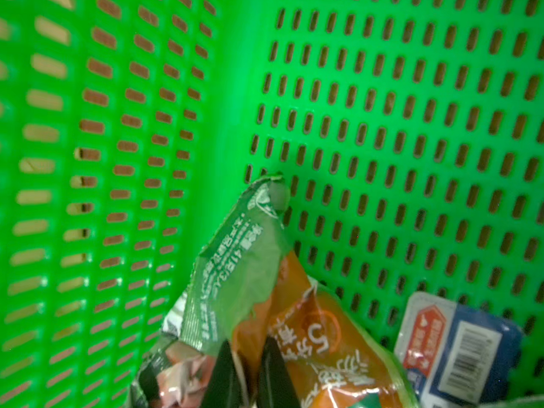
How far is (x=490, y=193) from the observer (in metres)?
0.108

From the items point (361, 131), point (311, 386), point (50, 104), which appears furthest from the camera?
point (361, 131)

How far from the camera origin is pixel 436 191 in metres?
0.112

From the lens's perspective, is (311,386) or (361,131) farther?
(361,131)

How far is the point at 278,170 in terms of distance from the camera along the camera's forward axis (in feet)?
0.402

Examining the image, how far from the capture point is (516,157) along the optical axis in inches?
4.17

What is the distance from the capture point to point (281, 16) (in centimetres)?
11.8

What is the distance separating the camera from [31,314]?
0.255 ft

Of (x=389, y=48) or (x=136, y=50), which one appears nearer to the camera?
(x=136, y=50)

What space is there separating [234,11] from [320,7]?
0.116 feet

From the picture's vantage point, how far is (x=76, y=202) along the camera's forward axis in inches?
3.19

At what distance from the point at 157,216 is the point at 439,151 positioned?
11.2 cm

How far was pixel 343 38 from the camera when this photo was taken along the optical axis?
0.113 metres

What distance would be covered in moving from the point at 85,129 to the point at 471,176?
0.131 m

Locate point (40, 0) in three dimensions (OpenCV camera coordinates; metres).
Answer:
(-0.054, -0.044, 0.062)

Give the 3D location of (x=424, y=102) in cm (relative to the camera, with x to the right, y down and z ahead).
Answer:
(5.7, -3.5, 11.0)

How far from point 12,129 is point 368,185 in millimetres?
114

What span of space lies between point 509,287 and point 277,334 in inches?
3.38

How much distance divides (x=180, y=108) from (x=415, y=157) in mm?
93

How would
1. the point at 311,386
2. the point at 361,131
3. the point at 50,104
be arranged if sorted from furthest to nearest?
the point at 361,131 > the point at 311,386 > the point at 50,104

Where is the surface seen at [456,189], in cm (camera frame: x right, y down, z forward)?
(6.8, -0.5, 11.1)

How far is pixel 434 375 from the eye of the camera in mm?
114
